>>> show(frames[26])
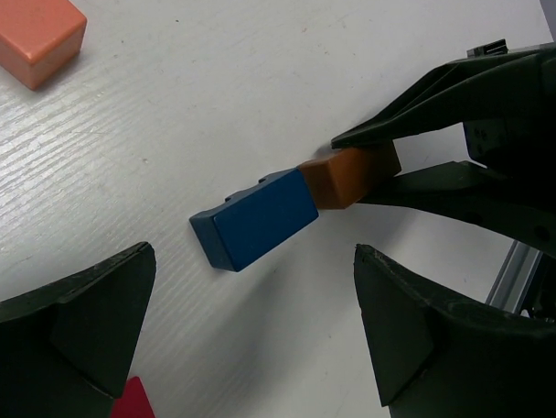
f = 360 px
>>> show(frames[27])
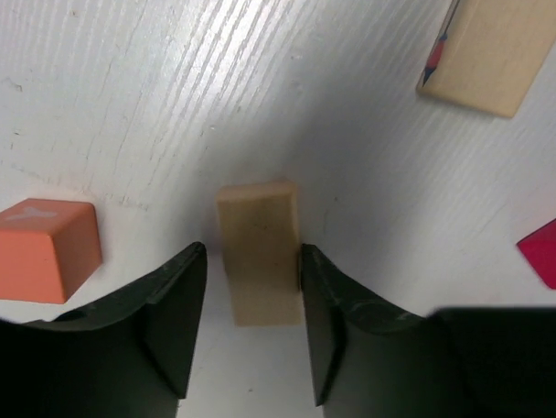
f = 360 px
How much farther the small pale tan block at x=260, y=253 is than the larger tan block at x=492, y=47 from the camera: 2.8 centimetres.
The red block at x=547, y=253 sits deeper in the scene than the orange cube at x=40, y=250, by 2.2 centimetres.
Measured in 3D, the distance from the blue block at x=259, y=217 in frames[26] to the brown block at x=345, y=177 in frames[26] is 5.9 centimetres.
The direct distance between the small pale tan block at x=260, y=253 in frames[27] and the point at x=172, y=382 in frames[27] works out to 5.5 centimetres.
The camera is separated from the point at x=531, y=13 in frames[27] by 10.5 centimetres.
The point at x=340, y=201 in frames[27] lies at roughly 14.3 centimetres from the camera.
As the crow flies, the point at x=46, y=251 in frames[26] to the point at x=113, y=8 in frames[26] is 11.9 centimetres.
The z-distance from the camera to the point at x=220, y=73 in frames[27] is 12.6 centimetres.
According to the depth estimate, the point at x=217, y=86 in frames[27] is 12.8 centimetres from the camera.
